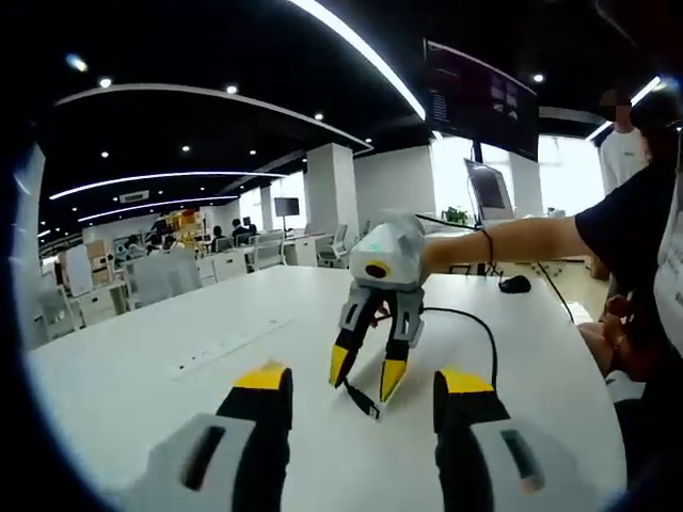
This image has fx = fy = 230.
At what distance from the camera does the surface at (265, 109) appear? (Unit: feet) Format: JSON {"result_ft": 8.8}
What is the depth value of the surface at (310, 248)? (Unit: feet) Format: JSON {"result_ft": 10.6}
which is deeper the surface at (362, 146) or the surface at (447, 252)
Format: JSON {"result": "surface at (362, 146)"}
Looking at this photo, what's the depth of the surface at (447, 180)? (Unit: feet) Format: JSON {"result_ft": 14.2}
Does the surface at (310, 123) lie farther from the camera than the surface at (348, 319)? Format: JSON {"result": true}
